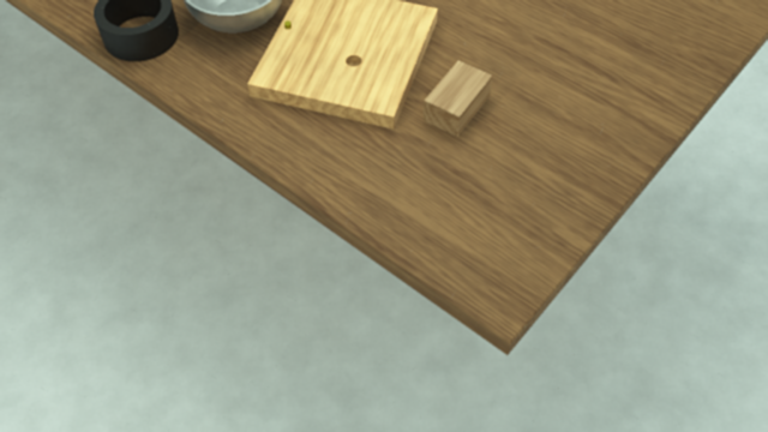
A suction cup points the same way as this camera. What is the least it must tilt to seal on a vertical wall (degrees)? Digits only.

54

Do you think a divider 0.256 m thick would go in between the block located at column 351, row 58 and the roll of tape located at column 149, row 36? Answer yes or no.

No

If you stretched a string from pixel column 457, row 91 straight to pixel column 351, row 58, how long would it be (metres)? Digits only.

0.158

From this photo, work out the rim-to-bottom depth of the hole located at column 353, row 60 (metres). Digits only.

0.014

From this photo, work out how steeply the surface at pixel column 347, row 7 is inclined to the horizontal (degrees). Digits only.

0

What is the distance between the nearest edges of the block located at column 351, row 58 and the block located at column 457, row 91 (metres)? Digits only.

0.031

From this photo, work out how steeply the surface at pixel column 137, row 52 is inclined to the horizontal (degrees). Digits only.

90

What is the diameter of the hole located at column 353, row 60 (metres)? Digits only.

0.022

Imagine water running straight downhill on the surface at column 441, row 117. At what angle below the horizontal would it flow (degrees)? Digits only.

90

